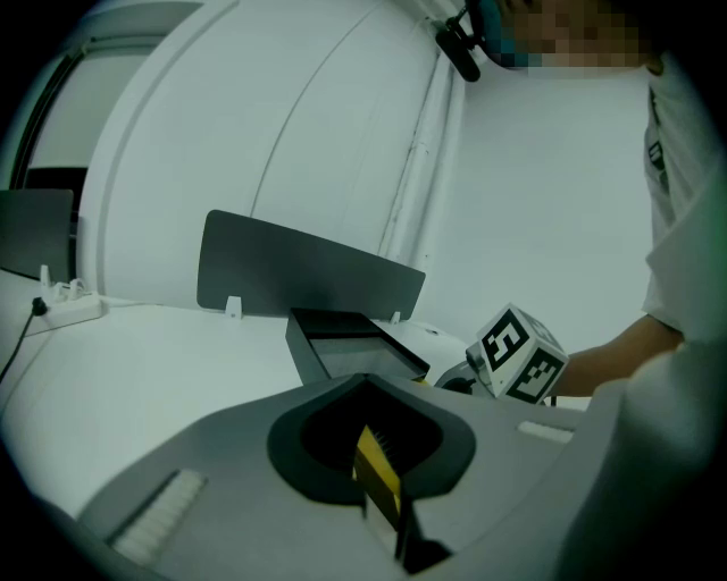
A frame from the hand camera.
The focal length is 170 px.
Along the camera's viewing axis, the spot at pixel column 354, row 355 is 300mm out.
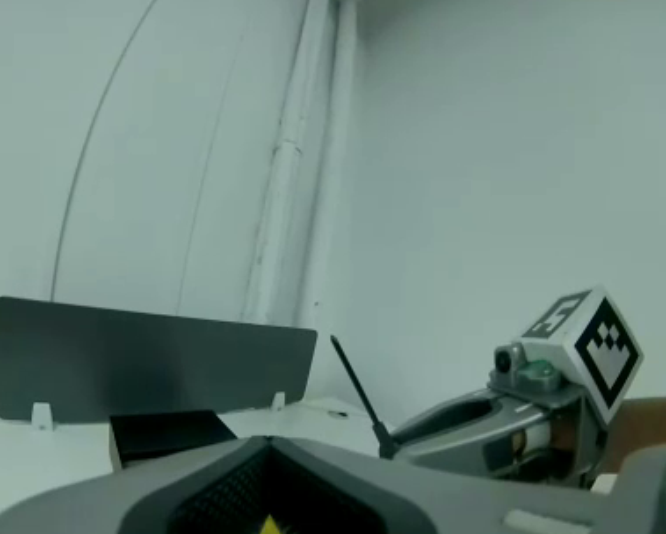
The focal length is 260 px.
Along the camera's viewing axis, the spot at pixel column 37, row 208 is 335mm out.
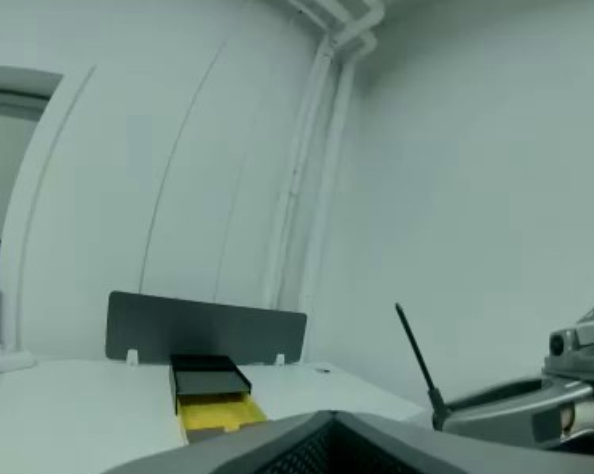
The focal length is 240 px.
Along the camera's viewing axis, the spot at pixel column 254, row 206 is 1160mm out.
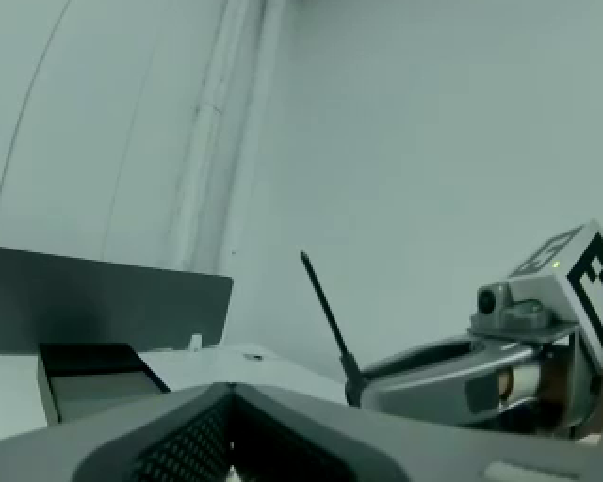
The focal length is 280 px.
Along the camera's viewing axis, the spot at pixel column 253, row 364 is 870mm out.
